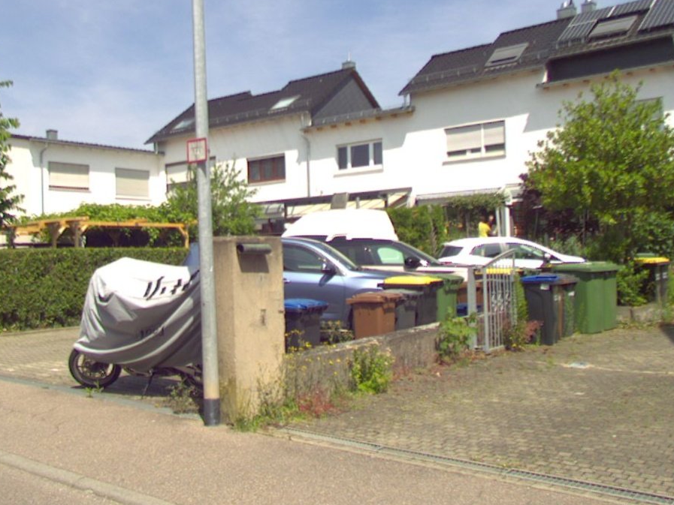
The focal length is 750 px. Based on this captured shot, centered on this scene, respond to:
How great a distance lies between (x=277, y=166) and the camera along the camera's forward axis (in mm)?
35496

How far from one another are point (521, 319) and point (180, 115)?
34.0 metres

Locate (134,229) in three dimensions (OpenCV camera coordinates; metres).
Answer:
(-7.21, -0.77, 25.88)

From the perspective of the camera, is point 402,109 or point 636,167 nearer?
point 636,167

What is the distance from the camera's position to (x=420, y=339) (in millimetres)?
8926

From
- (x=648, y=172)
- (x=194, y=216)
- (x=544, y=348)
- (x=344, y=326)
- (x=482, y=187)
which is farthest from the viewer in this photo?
(x=482, y=187)

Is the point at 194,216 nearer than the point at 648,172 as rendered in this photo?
No

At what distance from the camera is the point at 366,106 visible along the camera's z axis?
37791mm

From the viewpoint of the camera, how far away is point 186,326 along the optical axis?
7130 mm

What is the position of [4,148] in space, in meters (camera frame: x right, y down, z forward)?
(-7.87, -2.41, 16.78)

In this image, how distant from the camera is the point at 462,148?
30.0m

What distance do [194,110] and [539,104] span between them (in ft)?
65.0

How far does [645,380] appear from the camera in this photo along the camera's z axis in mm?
8064

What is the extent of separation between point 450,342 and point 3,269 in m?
8.74

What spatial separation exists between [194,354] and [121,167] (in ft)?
106

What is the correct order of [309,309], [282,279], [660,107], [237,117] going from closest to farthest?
[282,279] < [309,309] < [660,107] < [237,117]

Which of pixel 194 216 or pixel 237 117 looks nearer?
pixel 194 216

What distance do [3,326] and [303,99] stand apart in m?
23.3

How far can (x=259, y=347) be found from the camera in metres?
6.57

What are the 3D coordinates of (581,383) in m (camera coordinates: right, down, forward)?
(2.42, 1.29, 8.06)

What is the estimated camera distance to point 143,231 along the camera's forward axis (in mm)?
23566

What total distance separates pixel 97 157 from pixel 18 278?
23978 mm

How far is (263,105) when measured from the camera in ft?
120
